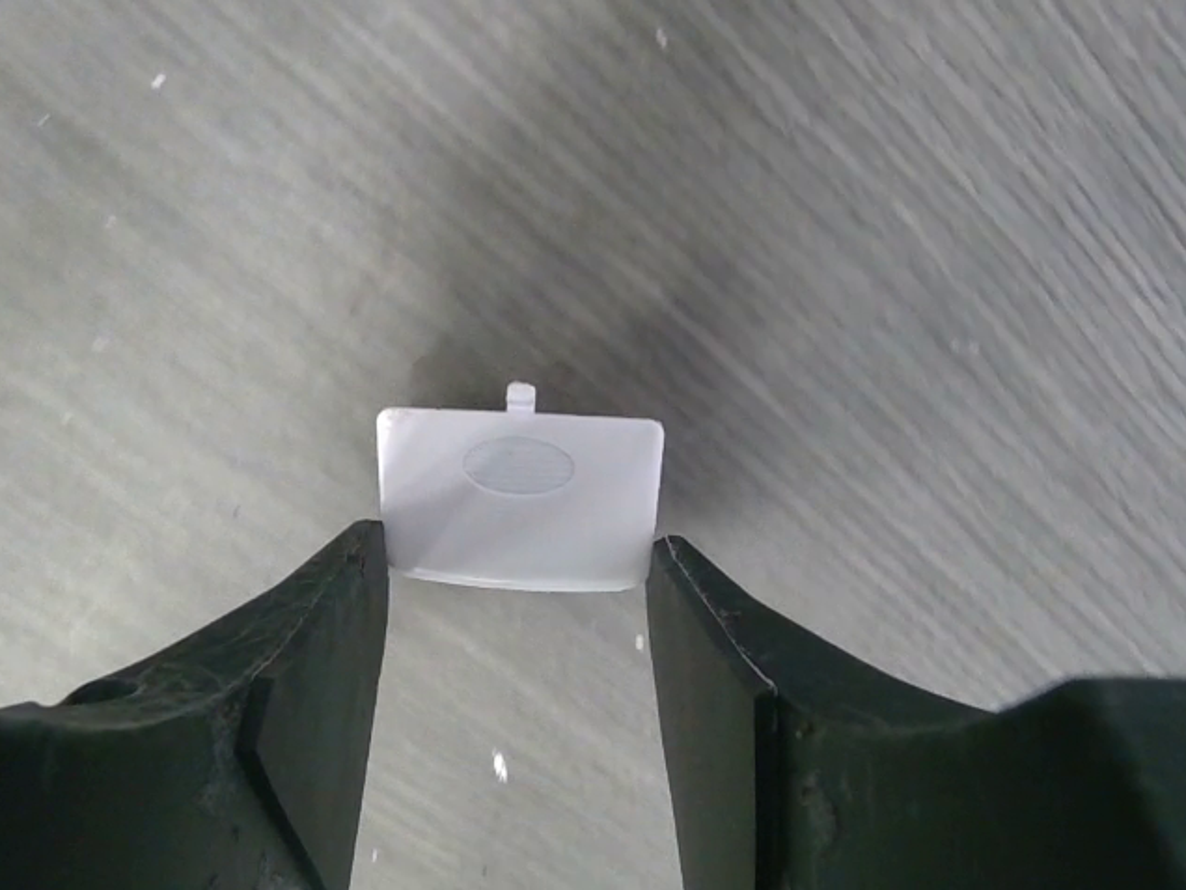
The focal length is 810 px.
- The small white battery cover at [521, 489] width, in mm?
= 49
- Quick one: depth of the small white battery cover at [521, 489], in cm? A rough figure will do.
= 14
